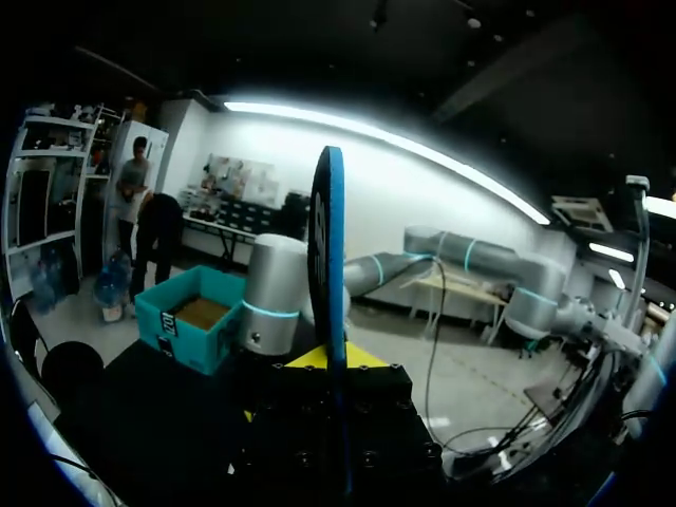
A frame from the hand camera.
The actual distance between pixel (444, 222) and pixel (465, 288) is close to 3.6 ft.
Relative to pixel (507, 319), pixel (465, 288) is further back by 8.7 ft.
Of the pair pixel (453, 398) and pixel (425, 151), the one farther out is pixel (425, 151).
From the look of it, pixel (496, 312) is 9.8 ft from the camera.
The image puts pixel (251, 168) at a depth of 9.7 ft.
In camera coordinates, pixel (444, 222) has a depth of 10.6 ft.
